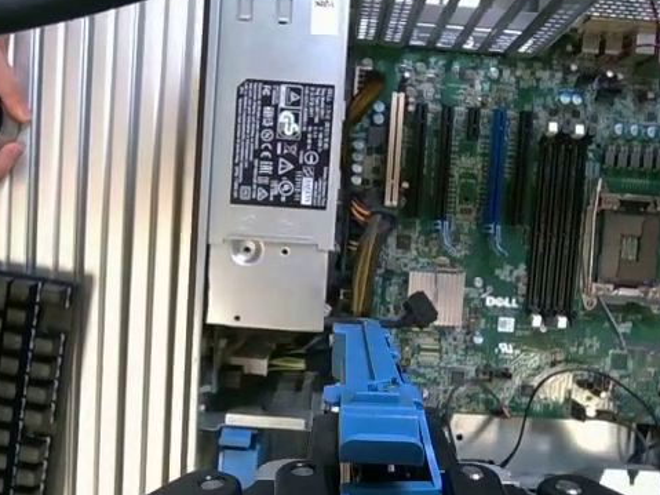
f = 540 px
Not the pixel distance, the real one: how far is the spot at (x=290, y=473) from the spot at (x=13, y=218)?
About 44cm.
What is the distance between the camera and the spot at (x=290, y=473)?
About 10cm.
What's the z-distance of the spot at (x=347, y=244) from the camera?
About 40cm.
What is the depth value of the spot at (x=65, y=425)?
About 46cm.
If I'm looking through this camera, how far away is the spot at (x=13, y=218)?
About 46cm.
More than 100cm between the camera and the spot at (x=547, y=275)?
Nope.
